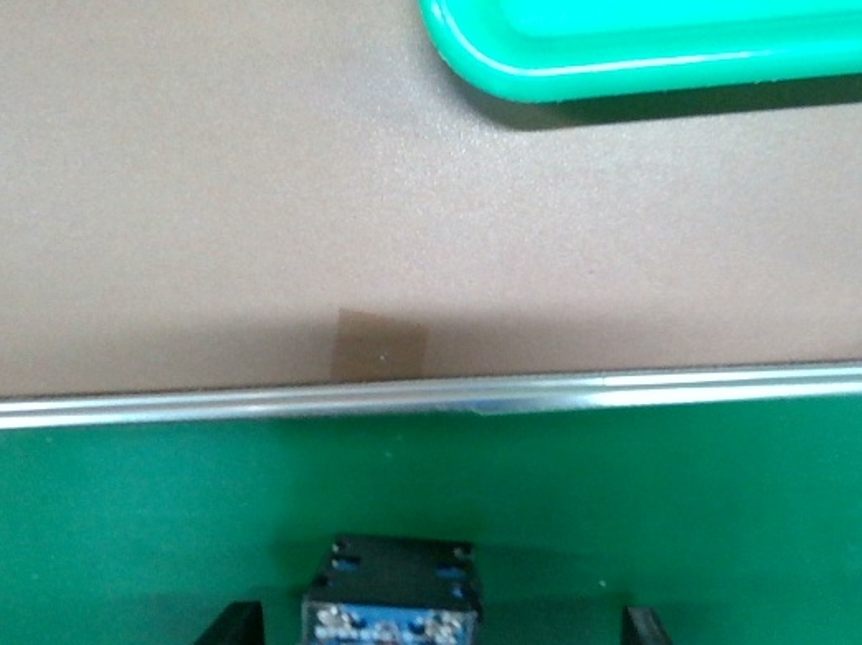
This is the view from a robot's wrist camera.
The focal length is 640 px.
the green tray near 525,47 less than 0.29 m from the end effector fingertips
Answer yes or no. Yes.
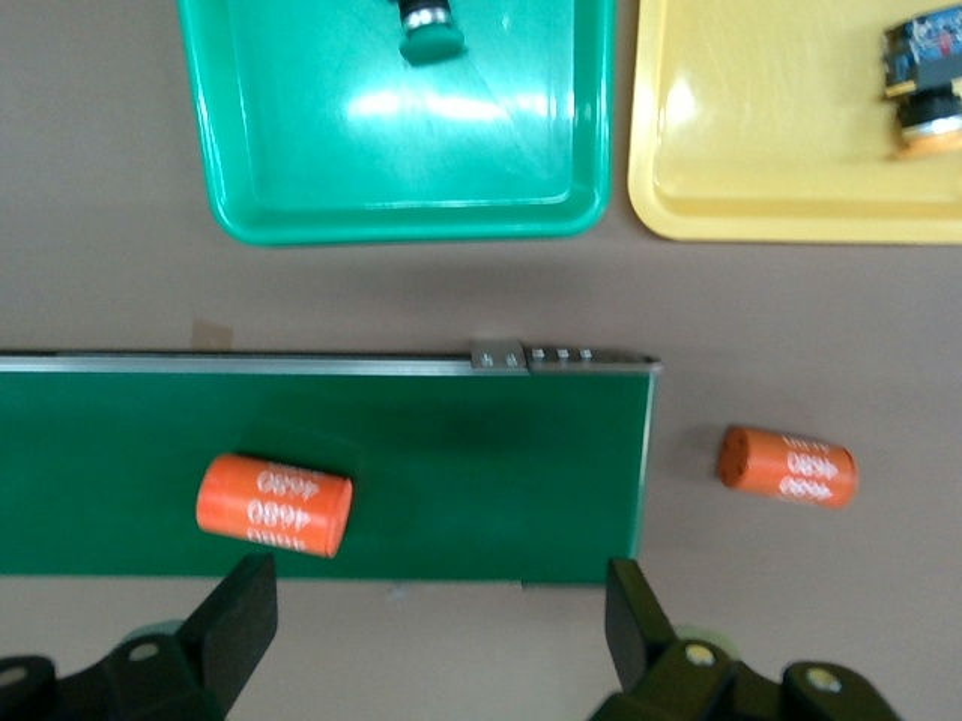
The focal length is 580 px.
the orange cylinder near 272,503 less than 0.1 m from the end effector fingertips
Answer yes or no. No.
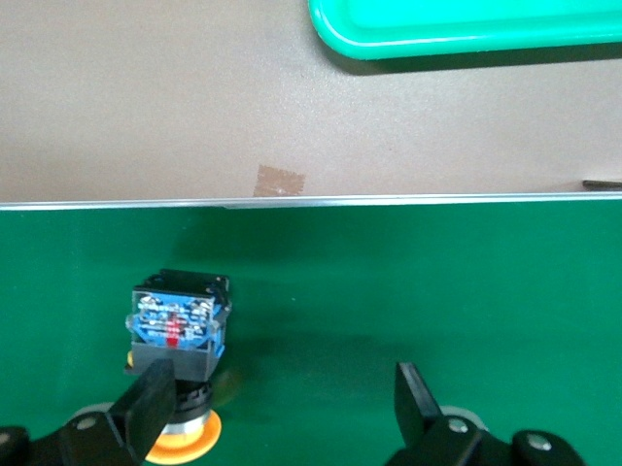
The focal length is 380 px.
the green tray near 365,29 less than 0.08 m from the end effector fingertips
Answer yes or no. No.
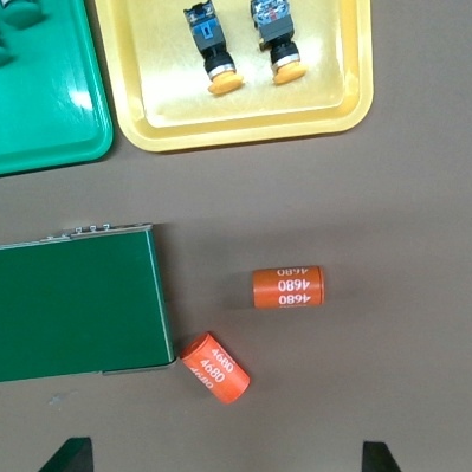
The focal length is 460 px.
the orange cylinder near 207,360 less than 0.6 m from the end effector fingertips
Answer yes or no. Yes.
